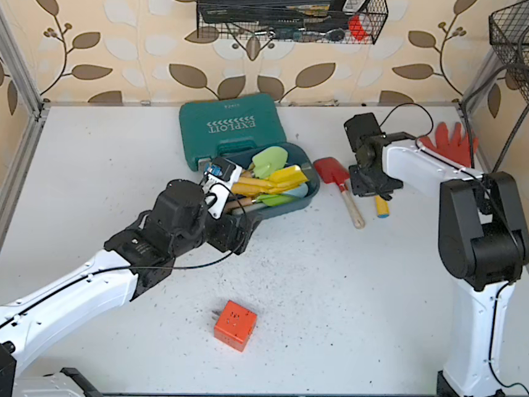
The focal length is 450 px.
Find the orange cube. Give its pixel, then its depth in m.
(235, 325), 0.808 m
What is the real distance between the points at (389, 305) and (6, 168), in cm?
95.3
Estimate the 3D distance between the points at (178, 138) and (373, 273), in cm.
54.8
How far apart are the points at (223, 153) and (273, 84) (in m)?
0.258
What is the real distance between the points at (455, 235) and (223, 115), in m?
0.664
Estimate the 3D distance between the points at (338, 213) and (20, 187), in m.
0.750
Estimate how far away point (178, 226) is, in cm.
63.6
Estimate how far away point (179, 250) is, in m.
0.662
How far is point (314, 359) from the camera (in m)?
0.831
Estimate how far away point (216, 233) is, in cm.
73.1
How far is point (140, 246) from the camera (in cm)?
61.1
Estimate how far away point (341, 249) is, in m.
0.968
